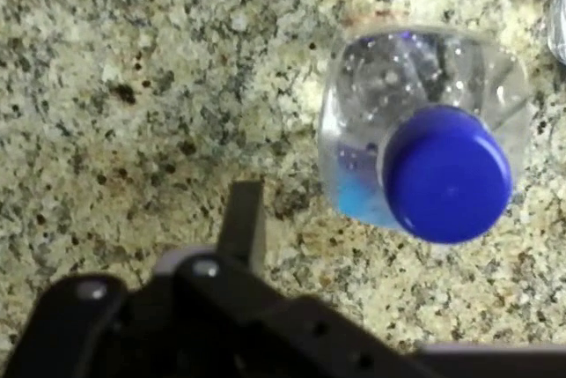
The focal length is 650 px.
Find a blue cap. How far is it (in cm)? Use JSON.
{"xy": [444, 166], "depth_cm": 14.9}
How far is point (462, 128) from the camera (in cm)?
14.9
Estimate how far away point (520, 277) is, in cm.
35.0
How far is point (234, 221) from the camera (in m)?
0.14
